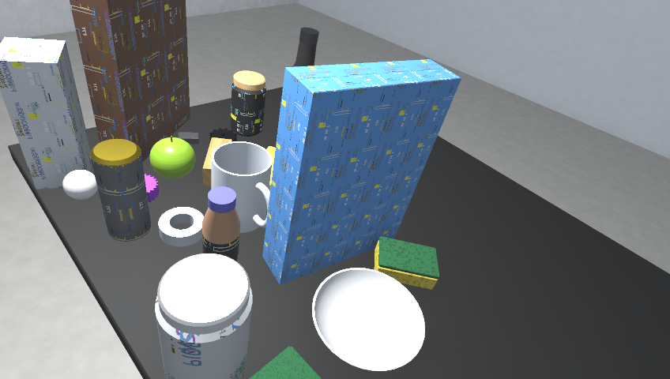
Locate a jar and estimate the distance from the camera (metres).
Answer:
(204, 317), 0.298 metres

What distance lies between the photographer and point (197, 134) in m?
0.720

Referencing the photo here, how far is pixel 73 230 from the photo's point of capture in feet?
1.699

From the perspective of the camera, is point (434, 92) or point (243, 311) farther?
point (434, 92)

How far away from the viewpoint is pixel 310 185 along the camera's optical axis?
0.421 m

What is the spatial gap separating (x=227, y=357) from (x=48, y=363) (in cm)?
104.1

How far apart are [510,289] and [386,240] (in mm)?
205

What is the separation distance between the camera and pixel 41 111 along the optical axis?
0.495 meters

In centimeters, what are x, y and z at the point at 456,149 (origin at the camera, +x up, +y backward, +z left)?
(9.2, -90.0, -28.1)

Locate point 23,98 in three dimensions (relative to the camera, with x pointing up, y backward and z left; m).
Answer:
(0.112, -0.478, 0.384)

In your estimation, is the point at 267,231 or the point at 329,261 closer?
the point at 267,231

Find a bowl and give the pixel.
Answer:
(368,319)

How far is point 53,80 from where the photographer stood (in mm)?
477

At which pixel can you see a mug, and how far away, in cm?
(245, 185), 51.7 cm

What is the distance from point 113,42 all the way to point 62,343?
989 millimetres

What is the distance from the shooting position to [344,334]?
1.555 feet

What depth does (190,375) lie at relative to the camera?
33.5cm

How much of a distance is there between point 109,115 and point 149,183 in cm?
11.4

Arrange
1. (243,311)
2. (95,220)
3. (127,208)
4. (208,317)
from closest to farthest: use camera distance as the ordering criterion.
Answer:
(208,317), (243,311), (127,208), (95,220)

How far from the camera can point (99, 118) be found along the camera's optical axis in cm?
57.9
